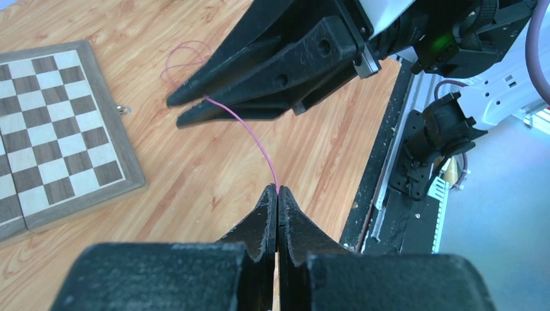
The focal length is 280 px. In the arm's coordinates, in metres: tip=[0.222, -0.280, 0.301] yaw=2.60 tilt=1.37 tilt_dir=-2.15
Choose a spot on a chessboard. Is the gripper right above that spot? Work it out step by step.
Chessboard: at (71, 170)
Going straight down, the gripper lands at: (240, 260)
Error right in the image ≈ -0.241 m
Error up in the image ≈ 0.104 m
Image right, in the arm's axes = (cos(yaw), sin(yaw)) = (cos(2.60), sin(2.60)) = (-0.857, 0.516)
Image up, in the arm's axes = (-sin(yaw), cos(yaw)) = (-0.516, -0.857)
Move = error right × image right + error up × image up = -0.241 × (-0.857, 0.516) + 0.104 × (-0.516, -0.857) = (0.153, -0.213) m
Target = tip + move = (0.222, -0.280) + (0.153, -0.213) = (0.375, -0.493) m
Distance to move = √(0.153² + (-0.213)²) = 0.262 m
Lined up (within 0.02 m)? 0.262 ≥ 0.02, so no
